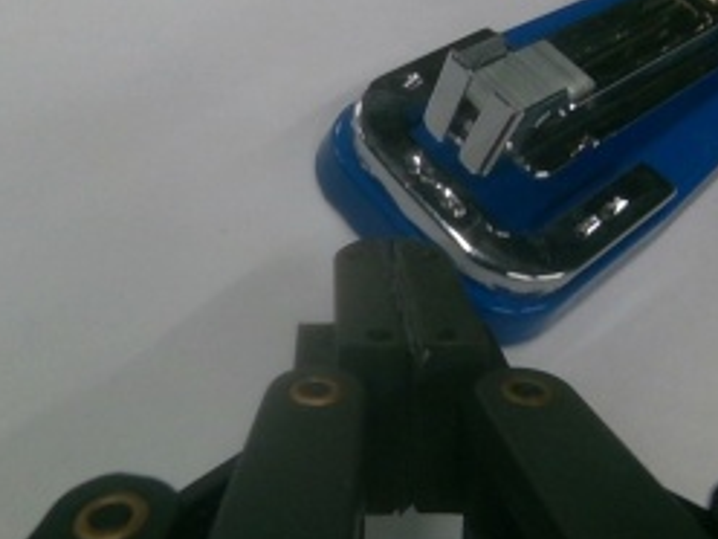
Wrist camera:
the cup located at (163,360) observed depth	Not visible.
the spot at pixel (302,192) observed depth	124 millimetres.
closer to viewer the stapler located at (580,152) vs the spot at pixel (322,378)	The spot at pixel (322,378).
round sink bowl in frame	Nope.
